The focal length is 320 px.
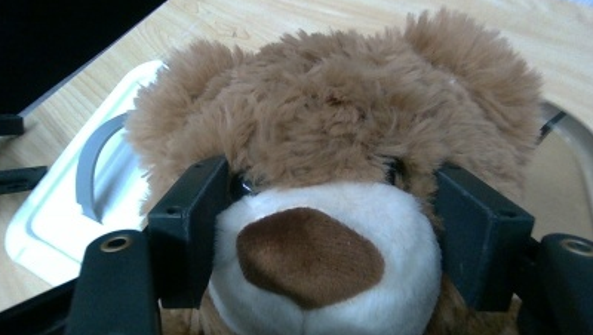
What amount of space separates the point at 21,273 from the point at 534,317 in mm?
367

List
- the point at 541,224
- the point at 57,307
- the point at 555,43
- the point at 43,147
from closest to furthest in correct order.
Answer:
the point at 57,307 < the point at 541,224 < the point at 555,43 < the point at 43,147

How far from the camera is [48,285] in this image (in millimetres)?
269

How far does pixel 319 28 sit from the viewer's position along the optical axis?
0.35m

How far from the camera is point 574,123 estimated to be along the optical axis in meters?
0.25

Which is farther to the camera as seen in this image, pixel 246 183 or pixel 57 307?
pixel 246 183

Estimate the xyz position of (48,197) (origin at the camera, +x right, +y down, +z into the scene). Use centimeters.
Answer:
(-24.6, 3.0, 31.2)

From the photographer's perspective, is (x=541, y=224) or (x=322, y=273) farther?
(x=541, y=224)

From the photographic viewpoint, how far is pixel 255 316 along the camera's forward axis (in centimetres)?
8.3

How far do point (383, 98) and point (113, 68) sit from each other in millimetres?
402

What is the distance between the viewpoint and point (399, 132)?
9.5cm

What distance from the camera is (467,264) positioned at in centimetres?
7.7

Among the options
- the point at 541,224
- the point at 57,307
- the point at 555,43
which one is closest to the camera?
the point at 57,307

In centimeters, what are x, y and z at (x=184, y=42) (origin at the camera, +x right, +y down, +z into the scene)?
(-13.6, -15.3, 38.8)

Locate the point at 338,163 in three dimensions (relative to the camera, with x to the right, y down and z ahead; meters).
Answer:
(0.012, -0.001, 0.091)

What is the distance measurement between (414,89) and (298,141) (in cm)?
3.9

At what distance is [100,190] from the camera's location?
1.016 feet

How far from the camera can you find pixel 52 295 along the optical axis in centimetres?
6.2

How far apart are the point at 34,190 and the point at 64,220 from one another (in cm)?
5.6

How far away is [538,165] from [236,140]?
248 mm

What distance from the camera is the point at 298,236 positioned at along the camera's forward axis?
82 millimetres

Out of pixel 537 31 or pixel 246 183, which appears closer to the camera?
pixel 246 183

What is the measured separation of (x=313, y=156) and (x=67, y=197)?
31.8cm
